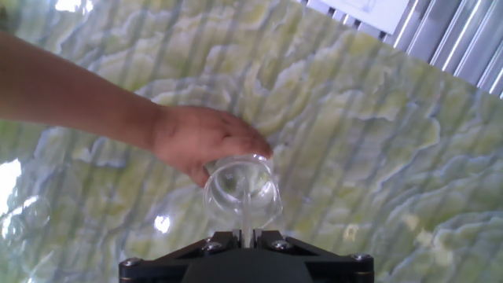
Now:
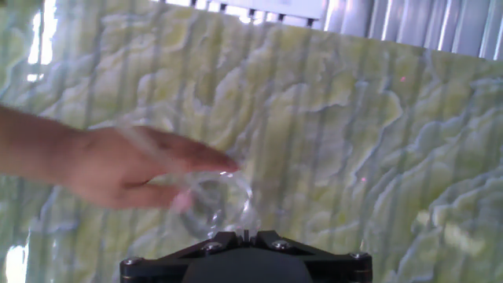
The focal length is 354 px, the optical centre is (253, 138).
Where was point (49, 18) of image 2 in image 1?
out of view
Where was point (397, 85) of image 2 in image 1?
[442, 114]
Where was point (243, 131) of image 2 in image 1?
[292, 120]
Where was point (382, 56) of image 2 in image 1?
[438, 84]
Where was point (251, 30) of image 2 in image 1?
[326, 27]
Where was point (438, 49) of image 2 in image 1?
[489, 92]
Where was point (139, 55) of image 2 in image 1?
[216, 25]
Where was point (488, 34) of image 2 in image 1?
out of view
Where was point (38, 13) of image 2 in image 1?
out of view
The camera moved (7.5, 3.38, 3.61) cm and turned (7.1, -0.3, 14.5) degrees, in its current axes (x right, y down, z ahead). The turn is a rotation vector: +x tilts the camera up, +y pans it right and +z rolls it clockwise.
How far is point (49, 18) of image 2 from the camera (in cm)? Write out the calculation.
Match in image 1: out of view, so can't triangulate
Estimated depth ≈ 48.1 cm
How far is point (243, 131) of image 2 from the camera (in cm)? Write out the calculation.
Match in image 1: (292, 120)
Lens distortion: small
With the camera's turn undone = (292, 120) rotated by (-7.1, 0.3, -14.5) degrees = (294, 154)
Disparity in x = 294 − 243 = 51 px
Pixels from centre = 294 − 253 = 41 px
Depth = (focal length × move right − pixels from centre × move ahead) ÷ disparity = (354 × 7.5 − 41 × 3.61) ÷ 51 = (2655 − 148.01) ÷ 51 = 2506.99 ÷ 51 = 49.2 cm
